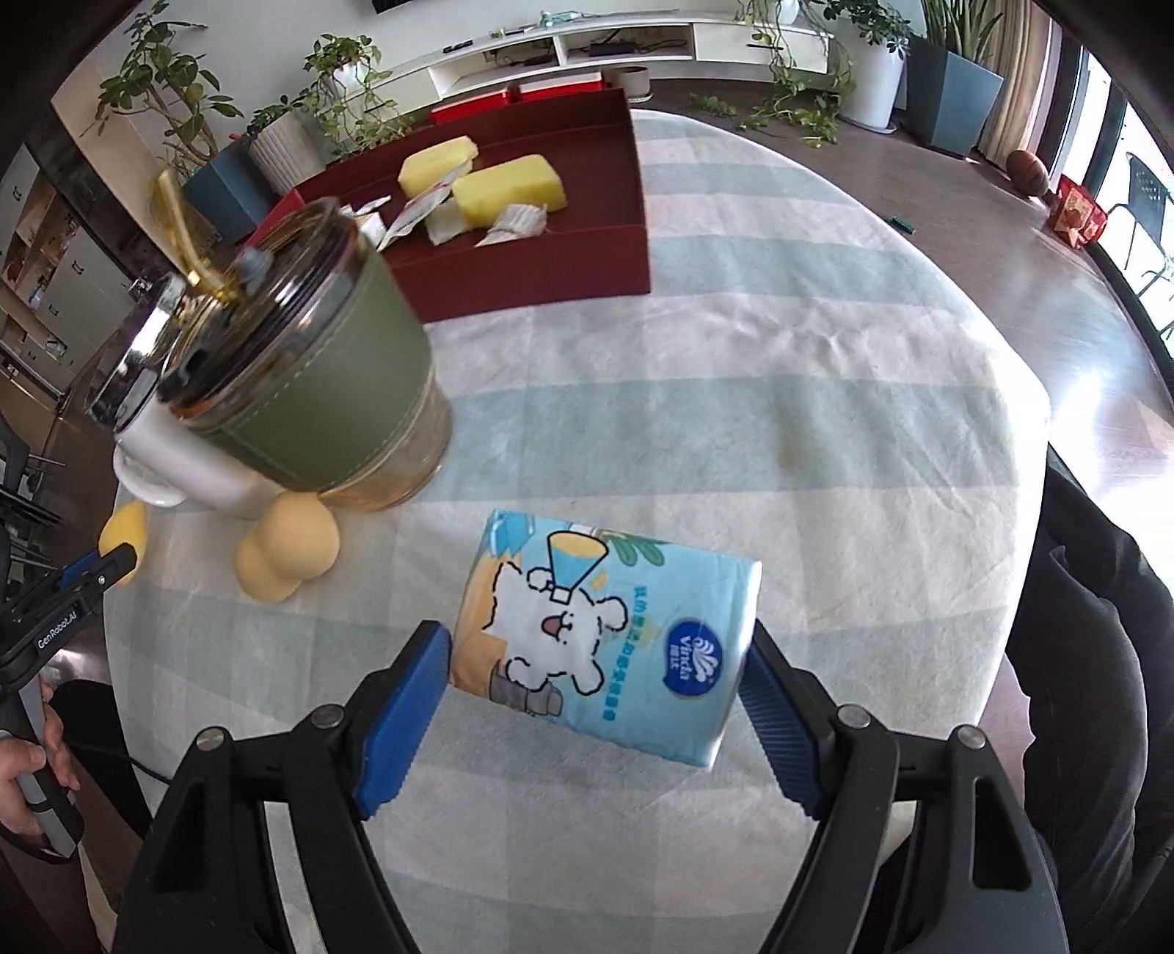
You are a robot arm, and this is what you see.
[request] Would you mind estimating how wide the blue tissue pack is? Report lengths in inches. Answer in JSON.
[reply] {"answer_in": 2.0}
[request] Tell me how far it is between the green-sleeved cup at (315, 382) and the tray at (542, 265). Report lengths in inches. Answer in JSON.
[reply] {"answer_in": 4.9}
